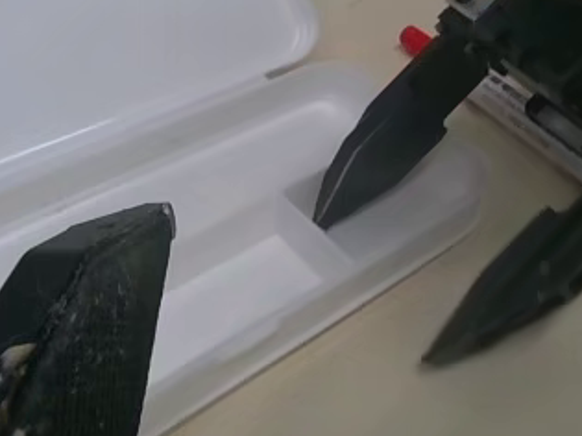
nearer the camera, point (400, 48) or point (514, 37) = point (514, 37)
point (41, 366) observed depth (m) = 0.07
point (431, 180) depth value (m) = 0.25
